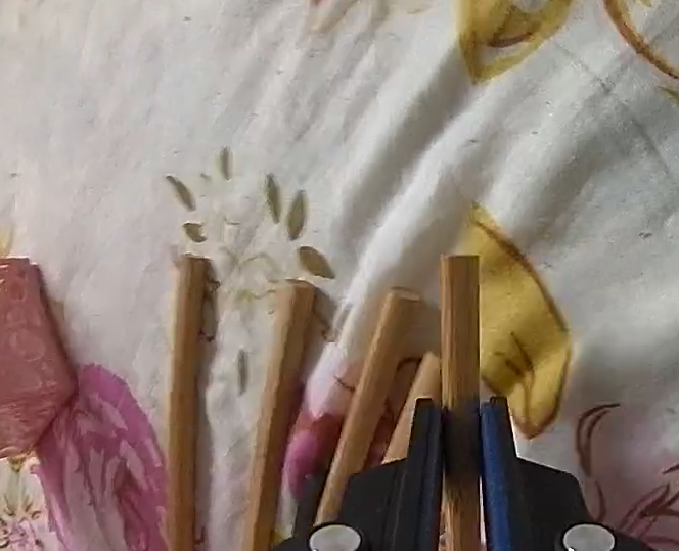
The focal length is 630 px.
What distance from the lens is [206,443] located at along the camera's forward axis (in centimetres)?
19.7

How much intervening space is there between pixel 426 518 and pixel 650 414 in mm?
57

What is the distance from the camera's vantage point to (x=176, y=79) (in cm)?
20.7

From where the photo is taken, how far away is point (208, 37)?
0.197m

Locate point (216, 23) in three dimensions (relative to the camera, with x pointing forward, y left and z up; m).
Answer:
(0.195, 0.043, 0.082)

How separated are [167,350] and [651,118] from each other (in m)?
0.164

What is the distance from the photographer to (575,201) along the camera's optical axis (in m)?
0.125

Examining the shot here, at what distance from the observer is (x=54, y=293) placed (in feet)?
0.848

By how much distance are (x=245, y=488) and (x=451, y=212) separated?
4.22 inches

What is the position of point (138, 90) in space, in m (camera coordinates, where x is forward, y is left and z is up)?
(0.221, 0.077, 0.067)

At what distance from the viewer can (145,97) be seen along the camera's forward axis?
0.218 meters

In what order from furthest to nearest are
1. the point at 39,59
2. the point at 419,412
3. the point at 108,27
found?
the point at 39,59 > the point at 108,27 > the point at 419,412

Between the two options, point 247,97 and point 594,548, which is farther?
point 247,97

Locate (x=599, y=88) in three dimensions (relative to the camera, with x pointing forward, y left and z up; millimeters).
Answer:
(120, -54, 40)

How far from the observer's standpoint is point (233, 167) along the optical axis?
7.40 inches

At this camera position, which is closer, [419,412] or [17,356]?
[419,412]

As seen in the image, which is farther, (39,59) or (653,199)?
(39,59)

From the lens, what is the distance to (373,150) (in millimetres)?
156

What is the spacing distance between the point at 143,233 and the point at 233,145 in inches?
2.08

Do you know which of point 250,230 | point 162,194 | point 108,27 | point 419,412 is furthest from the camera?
point 108,27

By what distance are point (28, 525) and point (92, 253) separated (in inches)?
6.68

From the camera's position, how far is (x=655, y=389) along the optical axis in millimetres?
115

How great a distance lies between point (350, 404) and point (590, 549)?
0.292 ft
